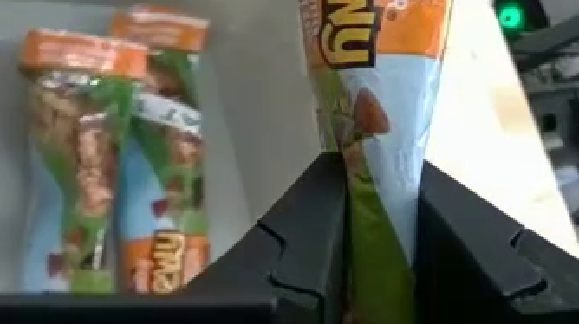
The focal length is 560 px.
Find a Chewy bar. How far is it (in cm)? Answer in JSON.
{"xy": [162, 212], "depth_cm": 19.7}
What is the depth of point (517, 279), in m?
0.061
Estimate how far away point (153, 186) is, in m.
0.199
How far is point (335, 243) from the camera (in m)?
0.076
